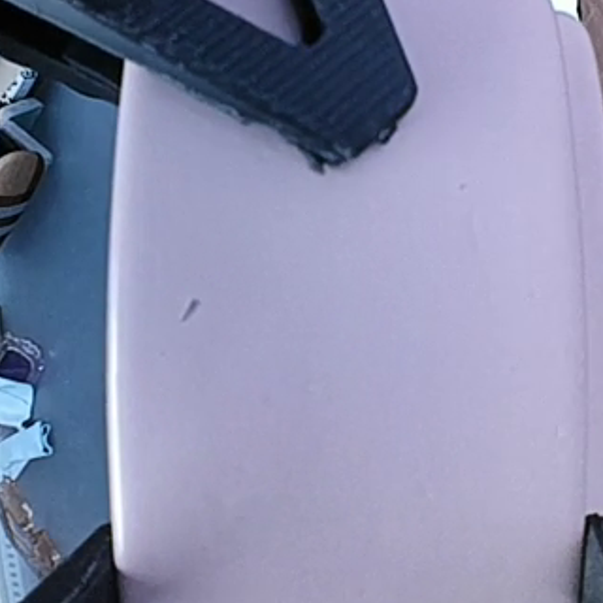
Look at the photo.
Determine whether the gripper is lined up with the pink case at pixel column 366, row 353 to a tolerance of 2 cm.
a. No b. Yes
a
